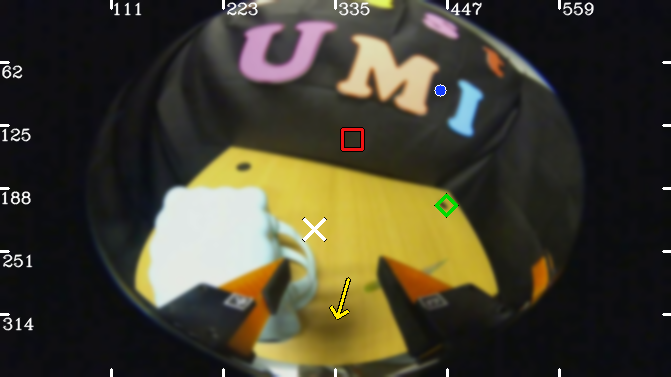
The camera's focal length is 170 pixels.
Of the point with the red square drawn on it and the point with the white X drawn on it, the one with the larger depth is the point with the red square drawn on it.
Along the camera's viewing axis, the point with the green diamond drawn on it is 659 millimetres out.
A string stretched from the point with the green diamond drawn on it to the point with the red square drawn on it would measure 551 millimetres.
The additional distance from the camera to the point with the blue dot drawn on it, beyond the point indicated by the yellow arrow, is 188 millimetres.
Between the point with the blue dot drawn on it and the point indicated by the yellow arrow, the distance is 827 millimetres.
